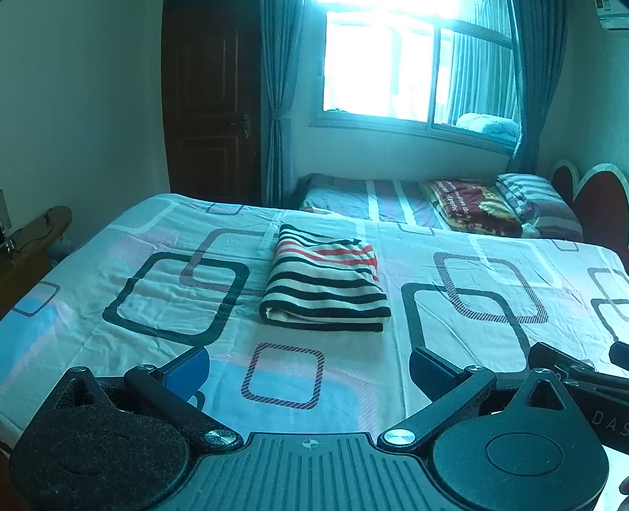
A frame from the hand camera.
Prompt: Any idea how far the spot at pixel (395, 46) is from the spot at pixel (77, 207), in m? Return JSON.
Response: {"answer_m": 2.43}

Prompt: what is distance of the spot at pixel (77, 207) to the camera
Measure in m. Return JSON.
Response: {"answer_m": 1.37}

Prompt: Range to the spot at pixel (207, 108), in m? Return JSON.
Response: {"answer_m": 1.99}

Prompt: Does the camera see the spot at pixel (211, 193) at a greater distance than the spot at pixel (132, 134)? Return JSON.
Response: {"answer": true}

